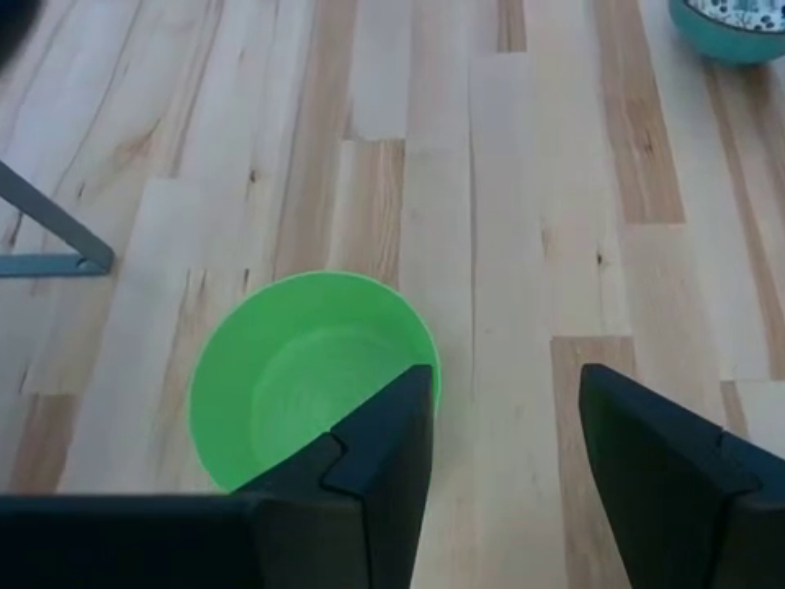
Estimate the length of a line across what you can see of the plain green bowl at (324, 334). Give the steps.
Actual size ≈ 11.6 cm
Opposite edges: (189, 413), (419, 318)
Size in the image = √((419 - 189)² + (413 - 318)²) = 249 px
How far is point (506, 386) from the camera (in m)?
0.290
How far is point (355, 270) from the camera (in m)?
0.323
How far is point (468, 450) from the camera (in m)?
0.276
